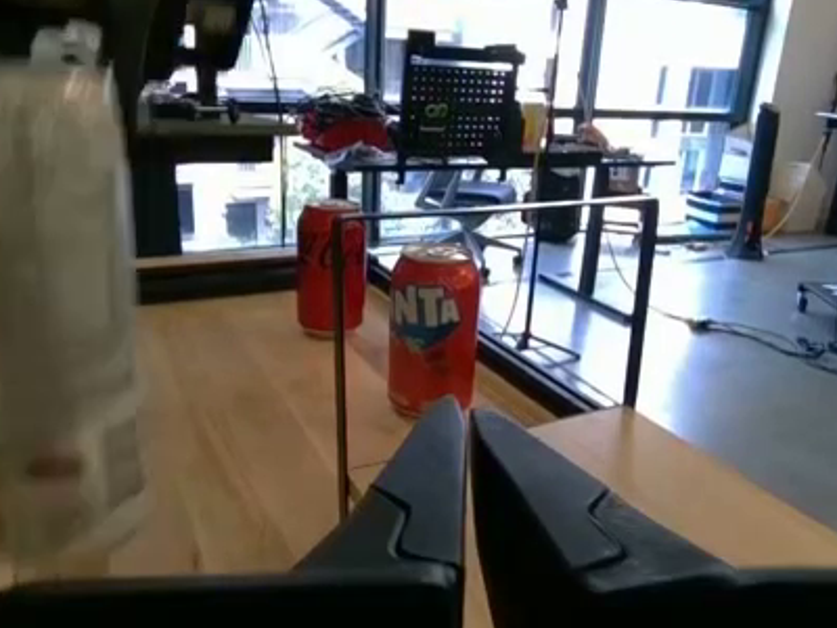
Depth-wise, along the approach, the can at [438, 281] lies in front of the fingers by 0.353 m.
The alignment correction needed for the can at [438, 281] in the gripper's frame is 0.004 m right and 0.087 m down.
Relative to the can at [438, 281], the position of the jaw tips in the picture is lower.
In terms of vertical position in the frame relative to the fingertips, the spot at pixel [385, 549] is further down.
